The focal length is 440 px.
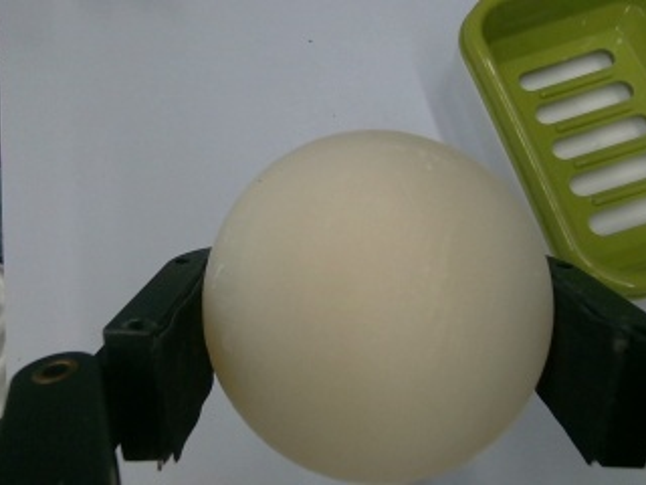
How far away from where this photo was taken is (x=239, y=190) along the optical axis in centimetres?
20.8

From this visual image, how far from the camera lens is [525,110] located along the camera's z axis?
19.2cm

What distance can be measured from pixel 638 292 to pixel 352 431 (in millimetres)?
117

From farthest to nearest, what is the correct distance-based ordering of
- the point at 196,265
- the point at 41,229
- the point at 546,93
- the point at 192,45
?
the point at 192,45
the point at 41,229
the point at 546,93
the point at 196,265

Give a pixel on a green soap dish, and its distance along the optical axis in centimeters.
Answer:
[501,95], 16.7 centimeters

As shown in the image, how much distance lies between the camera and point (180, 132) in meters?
0.222

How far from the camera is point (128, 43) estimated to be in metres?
0.244

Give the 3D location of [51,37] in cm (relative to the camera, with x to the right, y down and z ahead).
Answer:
(-15.8, -11.9, 25.2)

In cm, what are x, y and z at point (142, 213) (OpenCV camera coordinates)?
(-8.7, -1.4, 21.1)

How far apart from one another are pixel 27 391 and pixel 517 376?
0.253ft

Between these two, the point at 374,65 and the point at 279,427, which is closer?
the point at 279,427

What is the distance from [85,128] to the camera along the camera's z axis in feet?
0.755

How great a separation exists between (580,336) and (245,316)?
0.058 meters

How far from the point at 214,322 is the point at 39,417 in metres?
0.030

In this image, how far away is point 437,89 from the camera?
0.691 ft

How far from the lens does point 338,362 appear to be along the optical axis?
0.072 meters

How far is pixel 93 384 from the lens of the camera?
0.199 ft

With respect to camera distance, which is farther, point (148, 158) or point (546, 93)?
point (148, 158)
